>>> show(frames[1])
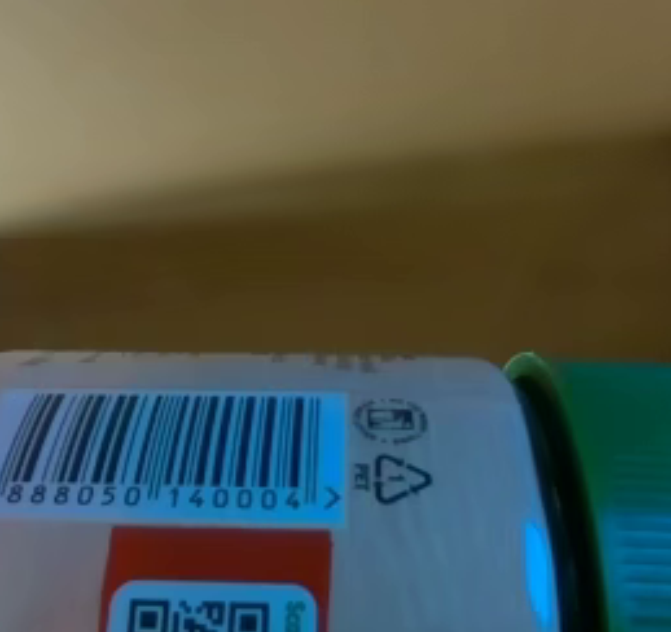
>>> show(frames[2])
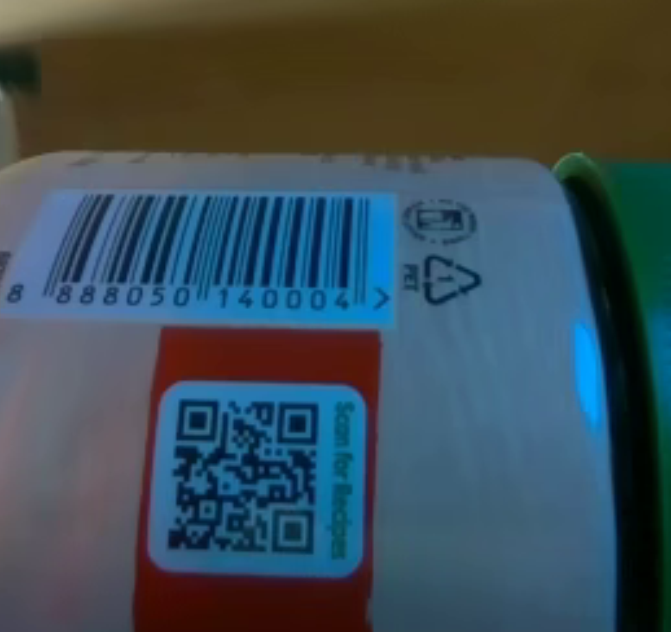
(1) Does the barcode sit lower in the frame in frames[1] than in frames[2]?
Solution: Yes
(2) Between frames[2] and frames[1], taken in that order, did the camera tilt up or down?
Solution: Up
